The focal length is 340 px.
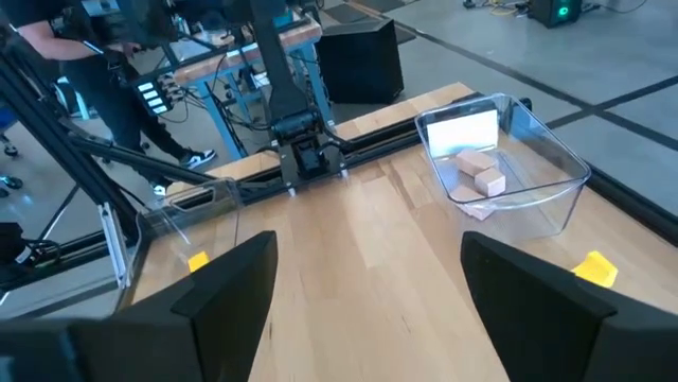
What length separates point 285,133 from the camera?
0.606m

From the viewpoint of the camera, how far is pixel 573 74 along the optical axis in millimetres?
2340

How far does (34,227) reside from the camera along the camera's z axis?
2.622 metres

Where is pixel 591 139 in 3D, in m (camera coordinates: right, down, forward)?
(1.341, -0.260, 1.772)

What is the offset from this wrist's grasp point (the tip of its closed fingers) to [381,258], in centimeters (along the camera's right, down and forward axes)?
(5.3, 7.9, 37.1)

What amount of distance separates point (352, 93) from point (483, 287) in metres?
2.789

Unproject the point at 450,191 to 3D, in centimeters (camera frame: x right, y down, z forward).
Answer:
(18.3, 0.4, 54.7)

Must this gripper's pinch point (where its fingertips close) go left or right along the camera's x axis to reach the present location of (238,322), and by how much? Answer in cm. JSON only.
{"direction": "left", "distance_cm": 3.3}

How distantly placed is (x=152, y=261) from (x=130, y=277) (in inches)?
1.65

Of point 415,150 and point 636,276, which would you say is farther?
point 415,150

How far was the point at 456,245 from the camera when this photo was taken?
0.464 meters

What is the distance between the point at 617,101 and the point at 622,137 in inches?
15.66

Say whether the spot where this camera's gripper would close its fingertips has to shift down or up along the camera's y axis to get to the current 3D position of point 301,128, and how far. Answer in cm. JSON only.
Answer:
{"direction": "up", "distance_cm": 12.6}

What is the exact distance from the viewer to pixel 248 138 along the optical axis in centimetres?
240.1

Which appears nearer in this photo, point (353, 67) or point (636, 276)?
point (636, 276)

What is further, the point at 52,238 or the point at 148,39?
the point at 52,238

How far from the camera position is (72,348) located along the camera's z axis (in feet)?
0.116

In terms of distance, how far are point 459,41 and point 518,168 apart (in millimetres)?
3264

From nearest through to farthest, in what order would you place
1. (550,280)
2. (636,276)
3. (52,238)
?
1. (550,280)
2. (636,276)
3. (52,238)

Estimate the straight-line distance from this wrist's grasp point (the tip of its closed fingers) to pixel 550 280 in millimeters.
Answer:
52

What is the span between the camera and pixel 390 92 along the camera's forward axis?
103.13 inches

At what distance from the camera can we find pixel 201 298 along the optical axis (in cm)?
6.4

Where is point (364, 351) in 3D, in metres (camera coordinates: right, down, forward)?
(0.032, 0.184, 0.384)

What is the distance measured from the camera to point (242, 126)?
2.450m

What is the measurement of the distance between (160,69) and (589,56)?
2.899 m

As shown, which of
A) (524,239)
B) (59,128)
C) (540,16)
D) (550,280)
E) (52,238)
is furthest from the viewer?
(540,16)

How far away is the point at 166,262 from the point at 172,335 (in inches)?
24.57
